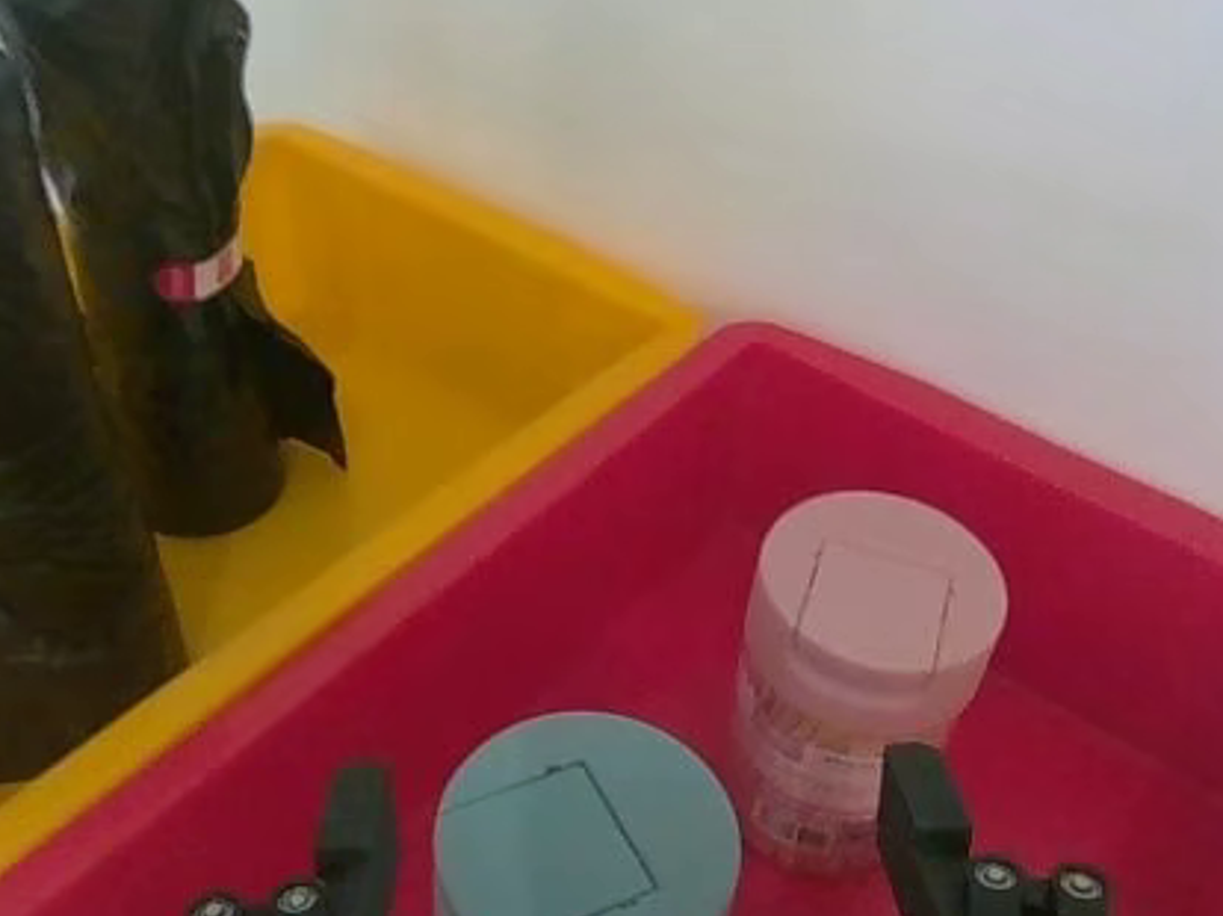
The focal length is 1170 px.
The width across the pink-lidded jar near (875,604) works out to forty-four millimetres.
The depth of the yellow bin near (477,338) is three hundred sixty-nine millimetres.
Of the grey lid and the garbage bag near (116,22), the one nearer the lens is the grey lid.
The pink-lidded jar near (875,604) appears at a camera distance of two hundred twenty-five millimetres.
